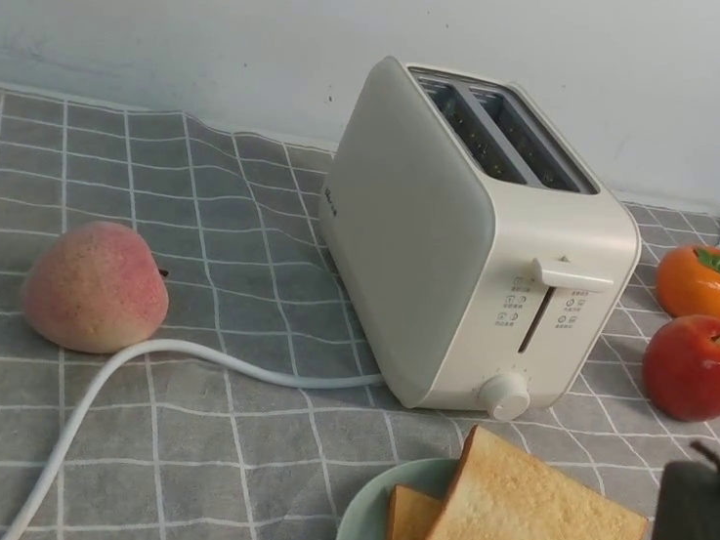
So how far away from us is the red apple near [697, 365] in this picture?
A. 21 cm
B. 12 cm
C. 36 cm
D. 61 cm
D.

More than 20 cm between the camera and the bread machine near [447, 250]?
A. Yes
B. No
A.

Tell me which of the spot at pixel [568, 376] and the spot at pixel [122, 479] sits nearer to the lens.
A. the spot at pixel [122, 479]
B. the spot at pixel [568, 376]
A.

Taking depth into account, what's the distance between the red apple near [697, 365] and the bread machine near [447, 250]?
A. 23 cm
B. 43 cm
A.

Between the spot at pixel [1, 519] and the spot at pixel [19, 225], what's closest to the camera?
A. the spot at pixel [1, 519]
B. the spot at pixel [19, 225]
A.

